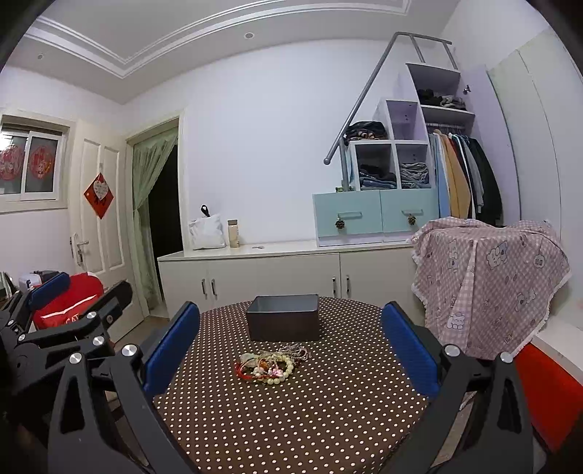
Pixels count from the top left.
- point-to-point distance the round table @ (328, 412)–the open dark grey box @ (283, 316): 210 millimetres
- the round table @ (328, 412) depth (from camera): 221 millimetres
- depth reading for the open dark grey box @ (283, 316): 409 millimetres
